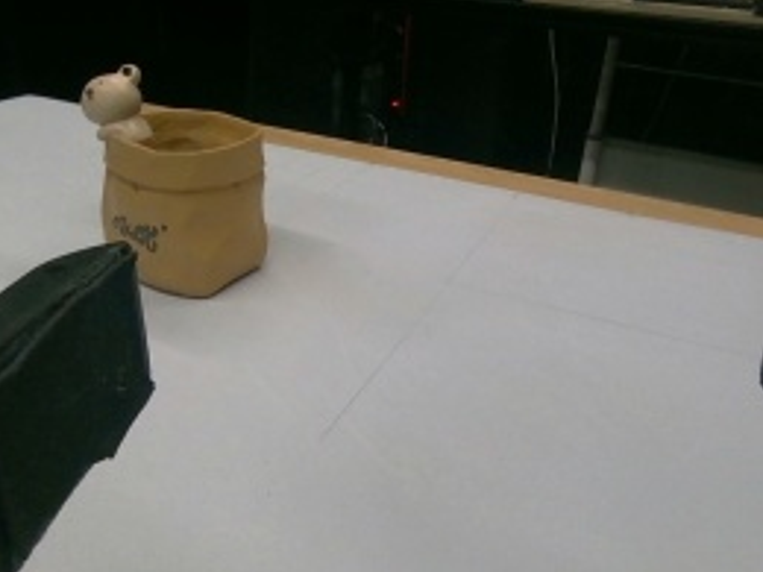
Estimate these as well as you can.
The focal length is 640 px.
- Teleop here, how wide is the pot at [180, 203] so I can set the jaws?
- 7.7 cm
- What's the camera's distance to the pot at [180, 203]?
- 29.7 cm
